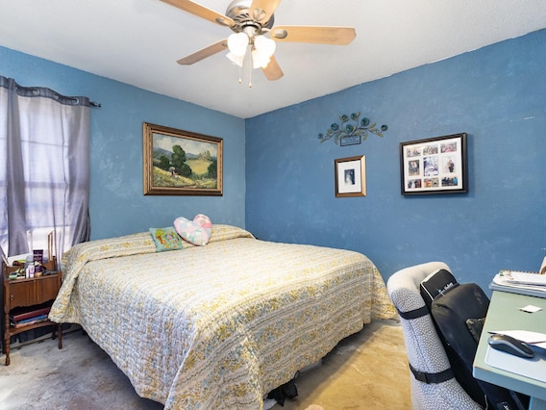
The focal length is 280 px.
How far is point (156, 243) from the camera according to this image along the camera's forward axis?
9.10ft

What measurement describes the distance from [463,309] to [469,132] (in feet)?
6.61

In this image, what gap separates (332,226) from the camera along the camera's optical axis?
342 cm

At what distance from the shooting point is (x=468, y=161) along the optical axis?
2519 millimetres

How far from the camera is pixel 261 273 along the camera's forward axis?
1.90 metres

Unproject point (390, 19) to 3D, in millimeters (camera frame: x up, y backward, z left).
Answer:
(1317, -2041, -835)

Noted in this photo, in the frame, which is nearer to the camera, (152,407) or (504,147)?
(152,407)

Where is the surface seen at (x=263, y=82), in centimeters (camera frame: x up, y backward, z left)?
(134, -310, 10)

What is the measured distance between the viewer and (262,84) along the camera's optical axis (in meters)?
3.15

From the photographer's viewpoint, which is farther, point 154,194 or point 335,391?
point 154,194

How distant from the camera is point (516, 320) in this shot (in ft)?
3.21

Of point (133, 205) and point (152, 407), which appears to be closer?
point (152, 407)

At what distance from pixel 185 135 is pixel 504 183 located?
331 cm

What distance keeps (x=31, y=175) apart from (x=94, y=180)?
506 mm

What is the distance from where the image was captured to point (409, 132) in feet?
9.35

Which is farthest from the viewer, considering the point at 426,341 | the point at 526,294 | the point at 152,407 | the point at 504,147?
the point at 504,147

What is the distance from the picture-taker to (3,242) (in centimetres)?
230

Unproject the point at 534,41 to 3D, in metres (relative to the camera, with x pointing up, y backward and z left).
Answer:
(1.26, -2.23, -2.02)

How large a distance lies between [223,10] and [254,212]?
275 cm

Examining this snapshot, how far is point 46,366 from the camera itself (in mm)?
2047

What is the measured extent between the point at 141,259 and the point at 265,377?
1436mm

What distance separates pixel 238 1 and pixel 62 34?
155 cm

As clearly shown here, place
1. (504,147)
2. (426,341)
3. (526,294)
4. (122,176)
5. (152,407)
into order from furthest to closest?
(122,176) > (504,147) > (152,407) > (526,294) > (426,341)
